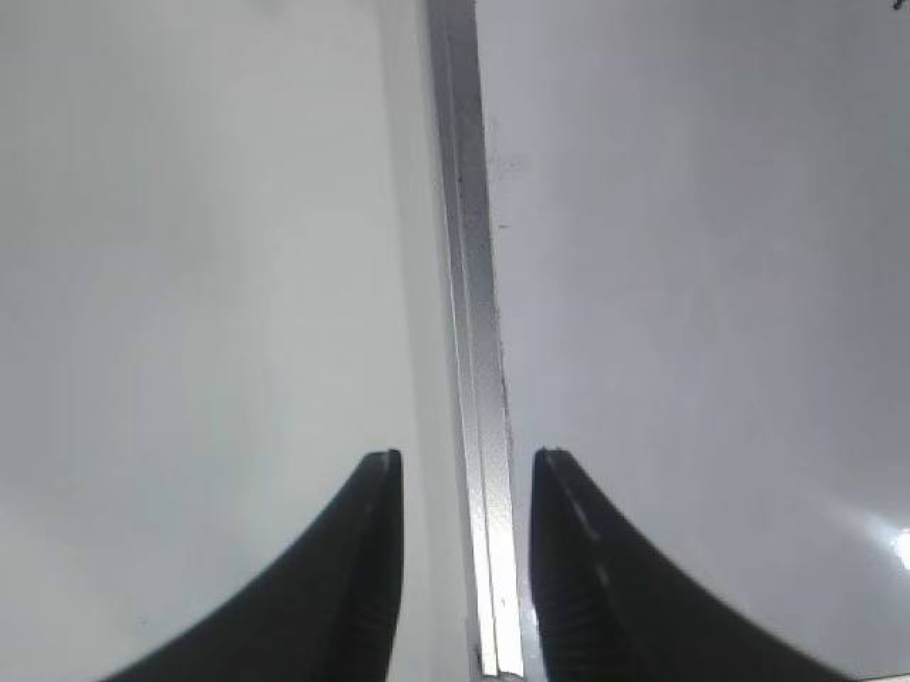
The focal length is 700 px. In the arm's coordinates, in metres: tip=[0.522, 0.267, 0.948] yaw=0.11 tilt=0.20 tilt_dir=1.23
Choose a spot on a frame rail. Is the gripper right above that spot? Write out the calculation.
Frame rail: at (477, 357)
Going straight down, the gripper lands at: (424, 305)
Error right in the image ~ 0.023 m
Error up in the image ~ -0.025 m
Image right, in the arm's axes = (cos(yaw), sin(yaw)) = (cos(0.11), sin(0.11)) = (0.994, 0.110)
Image up, in the arm's axes = (-sin(yaw), cos(yaw)) = (-0.110, 0.994)
Move = error right * image right + error up * image up = 0.023 * (0.994, 0.110) + (-0.025) * (-0.110, 0.994) = (0.026, -0.022) m
Target = tip + move = (0.522, 0.267) + (0.026, -0.022) = (0.548, 0.245) m
Length of the move = sqrt(0.026**2 + (-0.022)**2) = 0.034 m
Lined up (within 0.02 m)? 0.034 >= 0.02, so no
